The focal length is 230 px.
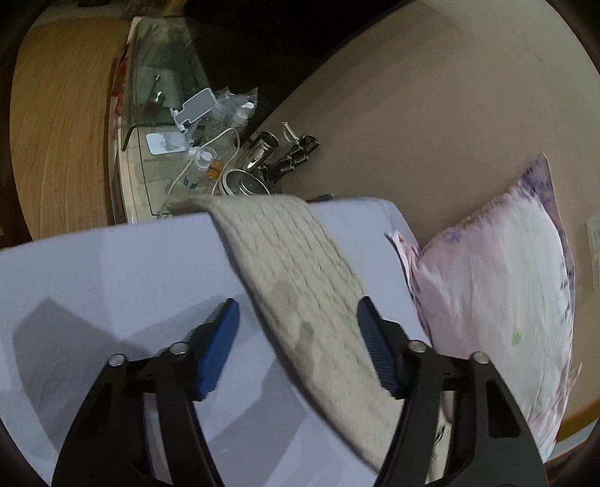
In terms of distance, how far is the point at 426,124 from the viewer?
1.265 feet

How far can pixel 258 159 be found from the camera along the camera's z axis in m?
0.516

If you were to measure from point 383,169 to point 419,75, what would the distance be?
254mm

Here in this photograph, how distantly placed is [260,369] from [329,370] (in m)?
0.049

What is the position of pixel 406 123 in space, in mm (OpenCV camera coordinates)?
(235, -267, 411)

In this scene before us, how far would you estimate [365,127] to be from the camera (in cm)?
46.7

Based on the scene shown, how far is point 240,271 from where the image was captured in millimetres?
122

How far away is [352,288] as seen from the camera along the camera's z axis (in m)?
0.180

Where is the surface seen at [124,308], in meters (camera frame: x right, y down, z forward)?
(-0.069, 0.024, 0.072)

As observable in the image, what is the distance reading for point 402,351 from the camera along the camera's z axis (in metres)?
0.070

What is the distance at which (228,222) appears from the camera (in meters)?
0.125

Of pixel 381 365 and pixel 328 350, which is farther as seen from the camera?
pixel 328 350

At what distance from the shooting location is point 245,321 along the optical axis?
111mm

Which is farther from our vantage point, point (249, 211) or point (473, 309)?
point (473, 309)

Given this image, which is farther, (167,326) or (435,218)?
(435,218)

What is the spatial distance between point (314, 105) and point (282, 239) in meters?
0.523

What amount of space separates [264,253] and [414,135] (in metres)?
0.452

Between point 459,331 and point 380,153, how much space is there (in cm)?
39.1

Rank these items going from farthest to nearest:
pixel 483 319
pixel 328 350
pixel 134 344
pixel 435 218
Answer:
pixel 435 218 → pixel 483 319 → pixel 328 350 → pixel 134 344

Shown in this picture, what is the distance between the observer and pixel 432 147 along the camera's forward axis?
0.392m

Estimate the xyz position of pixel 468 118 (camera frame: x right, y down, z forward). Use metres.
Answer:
(0.354, -0.267, 0.327)

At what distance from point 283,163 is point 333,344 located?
0.495m

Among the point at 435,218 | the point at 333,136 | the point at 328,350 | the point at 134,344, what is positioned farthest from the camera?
the point at 333,136
